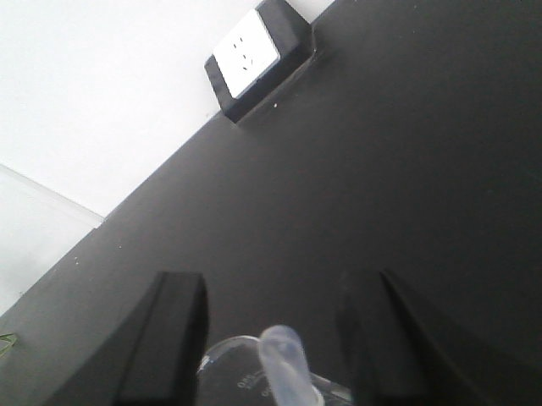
Which is nearer to us in this shot, point x=100, y=205 or point x=257, y=59?

Point x=257, y=59.

depth from camera for point x=360, y=258
Roughly is fine.

10in.

Estimate the true distance between point x=395, y=204 and point x=100, y=205. Roughly is fine.

27in.

Point x=519, y=119 or point x=395, y=204, farther from camera?

Point x=395, y=204.

Looking at this photo, what's the depth of point x=333, y=187? Roughly is fine.

13in.

How far into the scene is point x=477, y=24, counting from the camera? Roughly is fine.

12in.

